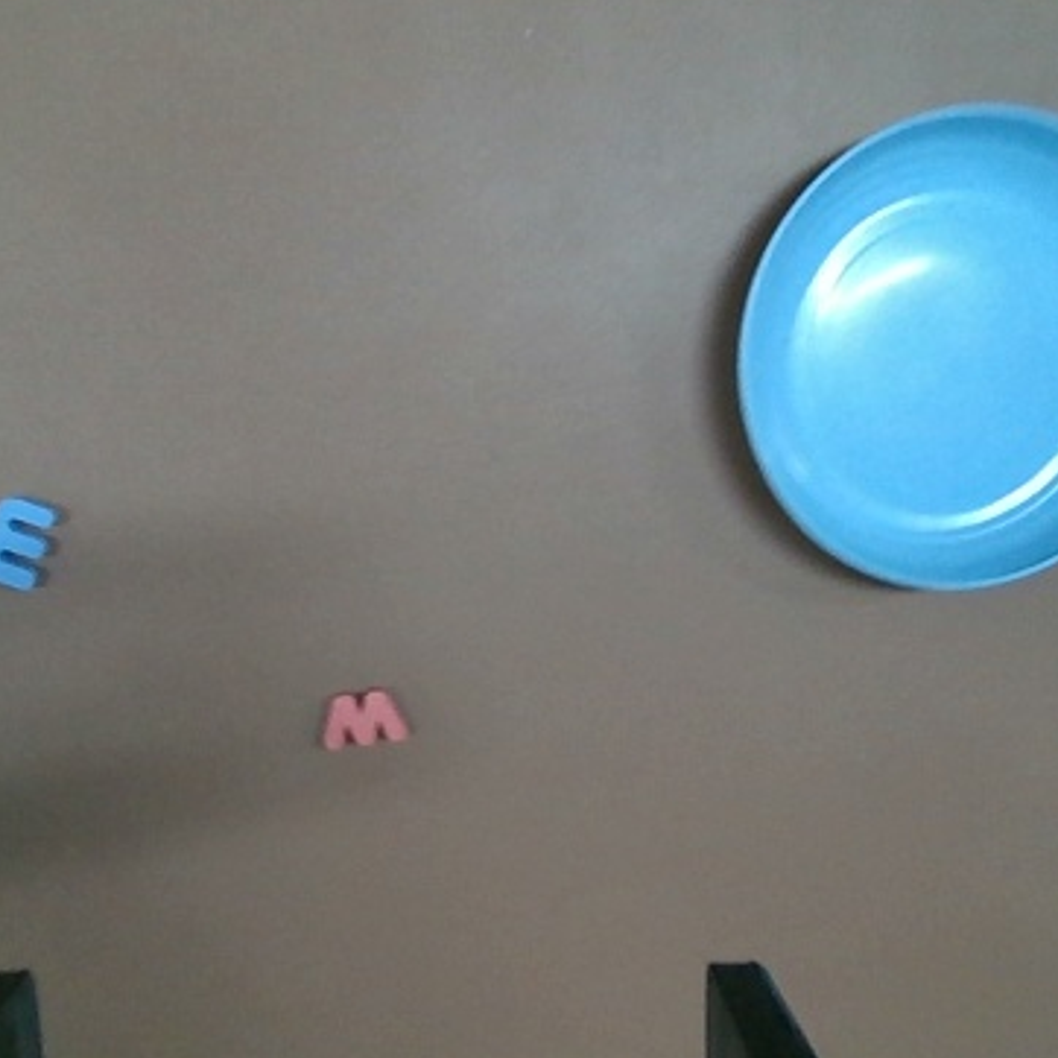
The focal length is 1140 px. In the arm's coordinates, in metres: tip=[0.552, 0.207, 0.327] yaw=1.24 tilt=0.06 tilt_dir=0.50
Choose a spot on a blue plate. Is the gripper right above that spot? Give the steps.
Blue plate: pixel (968, 346)
Where the gripper would land: (383, 589)
Gap right in the image ≈ 0.255 m
Gap up in the image ≈ 0.100 m
Image right, in the arm's axes = (cos(yaw), sin(yaw)) = (cos(1.24), sin(1.24)) = (0.325, 0.946)
Image up, in the arm's axes = (-sin(yaw), cos(yaw)) = (-0.946, 0.325)
Move = gap right · image right + gap up · image up = 0.255 · (0.325, 0.946) + 0.100 · (-0.946, 0.325) = (-0.012, 0.274) m
New position = tip + move = (0.552, 0.207) + (-0.012, 0.274) = (0.540, 0.481) m
Length of the move = √((-0.012)² + 0.274²) = 0.274 m
Lined up (within 0.02 m)? 0.274 ≥ 0.02, so no
